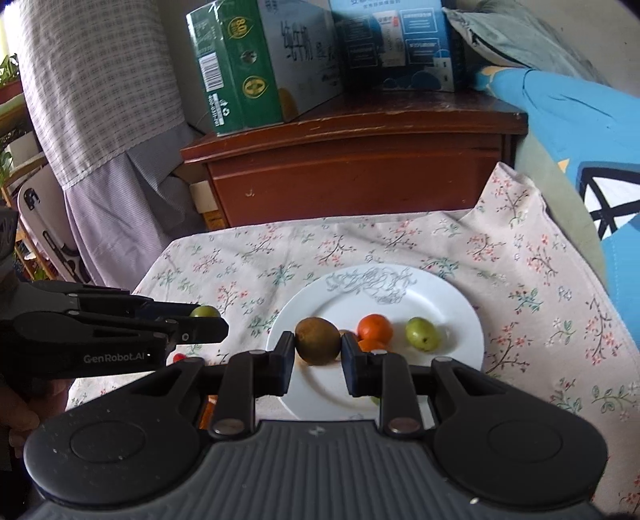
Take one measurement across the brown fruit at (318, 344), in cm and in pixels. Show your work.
Physical span ~ 2.4 cm
Opposite edges: (316, 317), (320, 365)
Span in pixels = sqrt((320 - 316)**2 + (365 - 317)**2) = 48 px
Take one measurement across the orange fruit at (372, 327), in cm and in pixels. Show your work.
Physical span ~ 3.2 cm
Opposite edges: (358, 324), (392, 331)
Span in pixels = sqrt((392 - 358)**2 + (331 - 324)**2) = 35 px
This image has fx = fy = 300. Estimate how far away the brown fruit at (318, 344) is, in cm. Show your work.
Distance = focal length * physical span / span in pixels = 300 * 2.4 / 48 = 15.0 cm
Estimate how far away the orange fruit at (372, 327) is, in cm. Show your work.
Distance = focal length * physical span / span in pixels = 300 * 3.2 / 35 = 27.4 cm
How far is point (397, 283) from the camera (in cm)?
32.0
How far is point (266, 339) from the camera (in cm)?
31.2
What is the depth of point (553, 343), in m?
0.210
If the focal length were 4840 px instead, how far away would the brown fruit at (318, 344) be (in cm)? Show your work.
Distance = focal length * physical span / span in pixels = 4840 * 2.4 / 48 = 242.0 cm
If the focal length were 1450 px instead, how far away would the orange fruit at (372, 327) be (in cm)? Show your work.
Distance = focal length * physical span / span in pixels = 1450 * 3.2 / 35 = 132.6 cm
